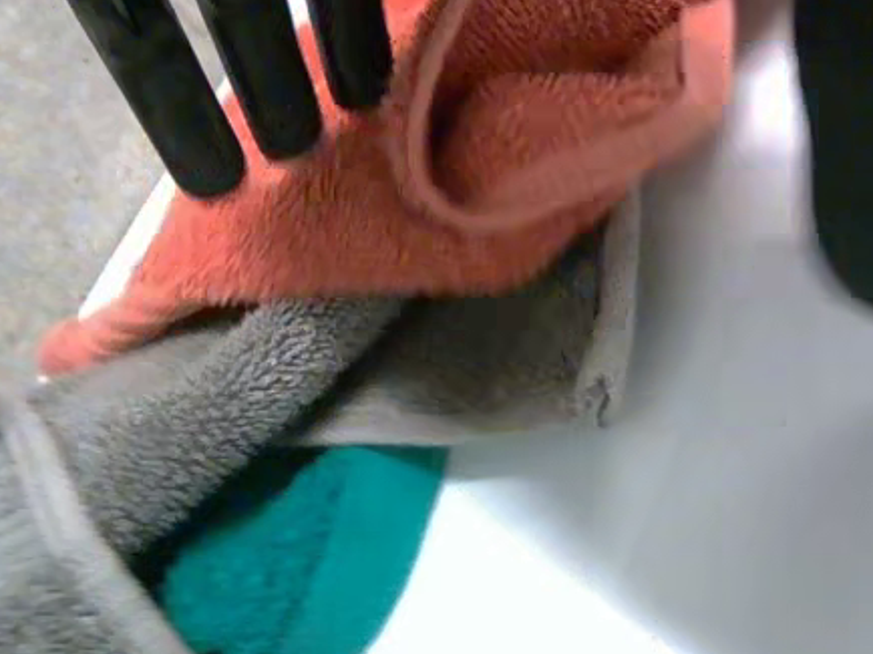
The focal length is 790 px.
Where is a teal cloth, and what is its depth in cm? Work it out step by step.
Position in the image: (306, 570)
Opposite edges: (249, 468), (383, 623)
Apparent size = sqrt((383 - 249)^2 + (623 - 468)^2) = 205 px
Real size: about 4.3 cm
Distance = focal length * real size / apparent size = 790 * 4.3 / 205 = 16.6 cm
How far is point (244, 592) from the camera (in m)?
0.150
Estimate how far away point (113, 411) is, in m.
0.169
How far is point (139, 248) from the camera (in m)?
0.543
